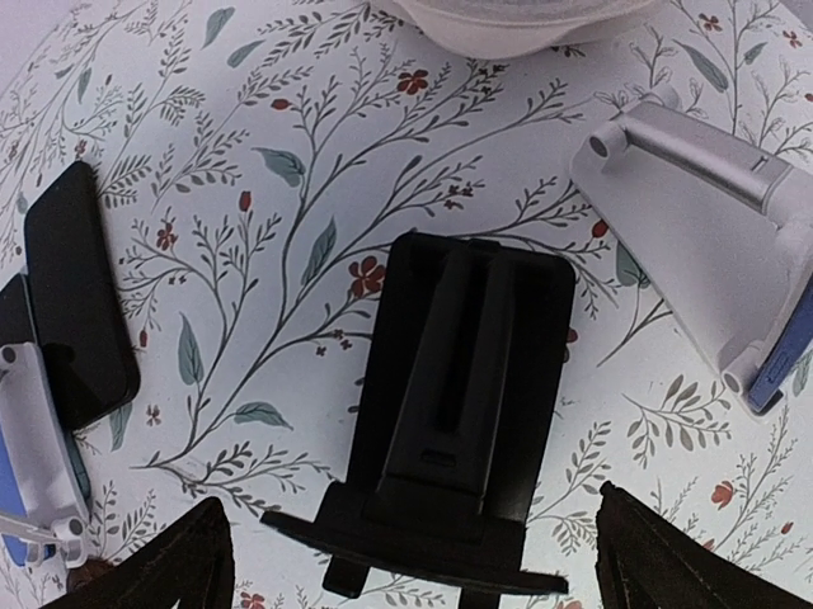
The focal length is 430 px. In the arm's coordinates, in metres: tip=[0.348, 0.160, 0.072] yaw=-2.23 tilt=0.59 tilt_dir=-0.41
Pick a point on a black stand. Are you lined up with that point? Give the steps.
Black stand: pixel (461, 381)
Spot straight below the gripper: (413, 523)
Gap right in the picture ≈ 0.011 m
Gap up in the picture ≈ 0.033 m
Picture right, in the arm's axes = (cos(yaw), sin(yaw)) = (cos(-2.23), sin(-2.23)) = (-0.612, -0.790)
Picture up, in the arm's axes = (-sin(yaw), cos(yaw)) = (0.790, -0.612)
Move = gap right × picture right + gap up × picture up = 0.011 × (-0.612, -0.790) + 0.033 × (0.790, -0.612) = (0.019, -0.029) m
Goal = tip + move = (0.348, 0.160) + (0.019, -0.029) = (0.367, 0.131) m
Length of the move = √(0.019² + (-0.029)²) = 0.035 m
Lined up (within 0.02 m)? 0.035 ≥ 0.02, so no
